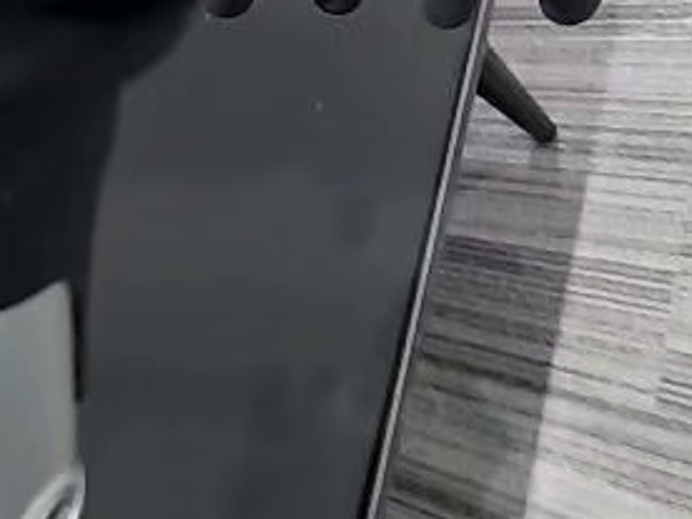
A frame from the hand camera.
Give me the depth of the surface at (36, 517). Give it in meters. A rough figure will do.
Roughly 0.08 meters.
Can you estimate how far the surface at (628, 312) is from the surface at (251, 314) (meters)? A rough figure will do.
Roughly 0.36 meters.
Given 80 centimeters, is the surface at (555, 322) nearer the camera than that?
Yep.
